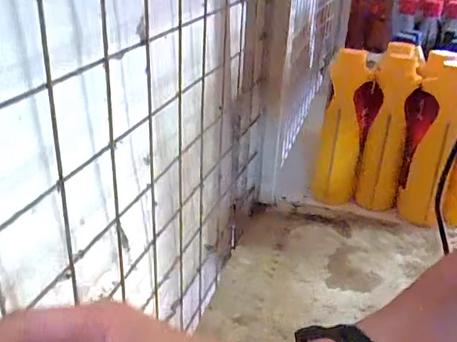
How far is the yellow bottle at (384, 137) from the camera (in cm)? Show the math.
Endpoints: (403, 43), (374, 210)
Actual size ~ 27.0 cm
Size in pixels = sqrt((403 - 374)**2 + (210 - 43)**2) = 169 px
Focal length ~ 490 px
Distance = focal length * actual size / size in pixels = 490 * 27.0 / 169 = 78.3 cm
